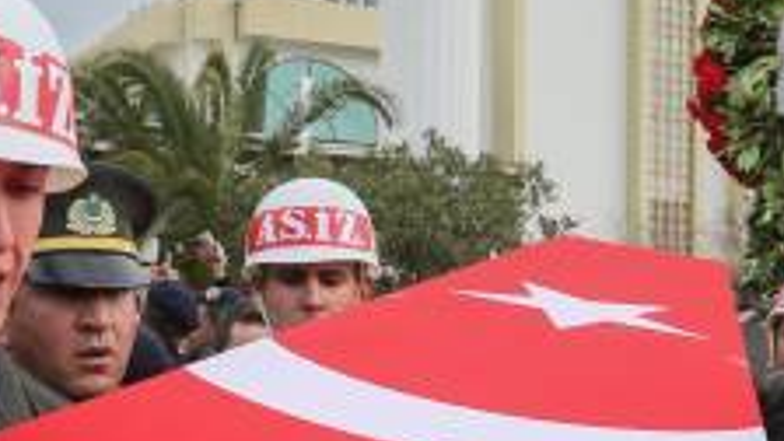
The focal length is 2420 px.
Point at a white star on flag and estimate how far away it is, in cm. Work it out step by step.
Location: (582, 309)
Edge pixels: (460, 292), (701, 337)
Apparent size = sqrt((701 - 460)^2 + (337 - 292)^2) = 245 px
Real size ≈ 21.4 cm
Depth = focal length * real size / apparent size = 2420 * 21.4 / 245 = 211.4 cm
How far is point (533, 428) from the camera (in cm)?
181.7
